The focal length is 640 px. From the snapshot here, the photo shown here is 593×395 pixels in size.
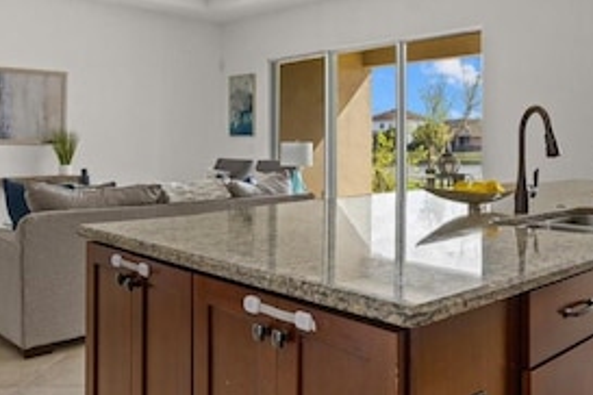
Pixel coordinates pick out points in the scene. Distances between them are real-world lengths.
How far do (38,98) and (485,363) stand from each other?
723 centimetres

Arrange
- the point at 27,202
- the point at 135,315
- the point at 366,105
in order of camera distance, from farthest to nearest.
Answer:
the point at 366,105 > the point at 27,202 > the point at 135,315

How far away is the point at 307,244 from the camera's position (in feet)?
4.80

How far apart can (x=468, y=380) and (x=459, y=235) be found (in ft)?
1.95

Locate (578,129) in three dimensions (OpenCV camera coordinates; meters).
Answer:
(2.23, -0.54, 4.80)

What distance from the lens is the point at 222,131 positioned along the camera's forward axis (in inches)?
342

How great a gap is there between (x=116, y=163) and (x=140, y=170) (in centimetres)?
32

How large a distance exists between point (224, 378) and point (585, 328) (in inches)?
28.6

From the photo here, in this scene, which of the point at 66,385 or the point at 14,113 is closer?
the point at 66,385

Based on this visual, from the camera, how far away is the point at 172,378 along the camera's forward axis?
1.45 m

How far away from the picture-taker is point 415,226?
176 cm

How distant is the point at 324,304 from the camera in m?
1.04

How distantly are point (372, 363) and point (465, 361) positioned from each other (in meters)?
0.17

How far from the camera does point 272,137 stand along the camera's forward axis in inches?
317

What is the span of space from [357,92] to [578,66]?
284cm

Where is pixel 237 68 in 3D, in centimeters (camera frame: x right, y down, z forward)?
(-73, -171, 849)

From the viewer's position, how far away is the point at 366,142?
717 centimetres

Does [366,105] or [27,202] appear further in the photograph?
[366,105]

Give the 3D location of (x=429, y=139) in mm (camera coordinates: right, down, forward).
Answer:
(1359, -587, 6348)

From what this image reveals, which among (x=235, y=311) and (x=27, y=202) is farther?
(x=27, y=202)

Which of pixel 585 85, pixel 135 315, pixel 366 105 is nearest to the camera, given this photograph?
pixel 135 315

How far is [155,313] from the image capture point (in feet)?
4.96

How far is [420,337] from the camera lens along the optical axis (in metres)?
0.93
